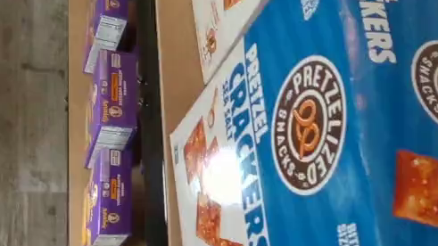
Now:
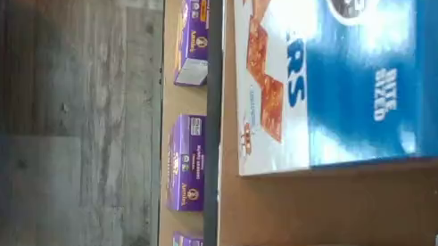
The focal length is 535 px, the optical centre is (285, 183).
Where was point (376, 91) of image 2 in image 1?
[340, 240]
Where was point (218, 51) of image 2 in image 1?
[158, 224]
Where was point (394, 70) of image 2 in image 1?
[354, 224]
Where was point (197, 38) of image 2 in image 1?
[109, 215]
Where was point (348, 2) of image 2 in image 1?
[302, 178]
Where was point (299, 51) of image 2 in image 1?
[258, 217]
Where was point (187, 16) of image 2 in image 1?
[98, 195]
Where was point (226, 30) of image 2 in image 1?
[169, 206]
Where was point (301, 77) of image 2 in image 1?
[262, 237]
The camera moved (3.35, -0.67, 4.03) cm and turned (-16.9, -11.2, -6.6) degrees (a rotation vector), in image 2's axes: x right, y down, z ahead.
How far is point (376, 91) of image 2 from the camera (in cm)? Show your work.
Same point in image 1: (340, 240)
Lens distortion: small
With the camera's turn undone = (340, 240) rotated by (16.9, 11.2, 6.6) degrees = (453, 92)
Shift in x = 453 - 376 = 77 px
Pixels from centre = 453 - 285 = 168 px
Depth = (focal length × move right - pixels from centre × move ahead) / shift = (535 × 3.35 - 168 × 4.03) / 77 = (1792.25 - 677.04) / 77 = 1115.21 / 77 = 14.5 cm
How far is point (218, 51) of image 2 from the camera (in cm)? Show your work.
Same point in image 1: (158, 224)
Lens distortion: small
With the camera's turn undone = (158, 224) rotated by (16.9, 11.2, 6.6) degrees = (269, 56)
Shift in x = 269 - 218 = 51 px
Pixels from centre = 269 - 285 = -16 px
Depth = (focal length × move right - pixels from centre × move ahead) / shift = (535 × 3.35 - (-16) × 4.03) / 51 = (1792.25 - (-64.48)) / 51 = 1856.73 / 51 = 36.4 cm
